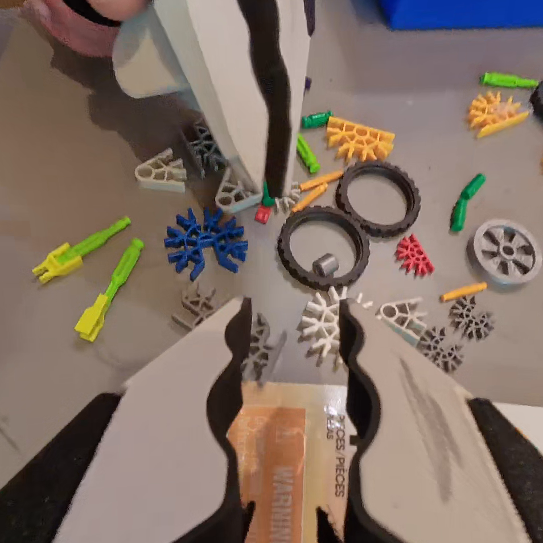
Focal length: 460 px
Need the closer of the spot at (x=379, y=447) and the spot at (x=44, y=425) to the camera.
The spot at (x=379, y=447).

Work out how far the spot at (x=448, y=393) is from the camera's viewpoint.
91 millimetres.

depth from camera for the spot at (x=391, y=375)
97 millimetres.

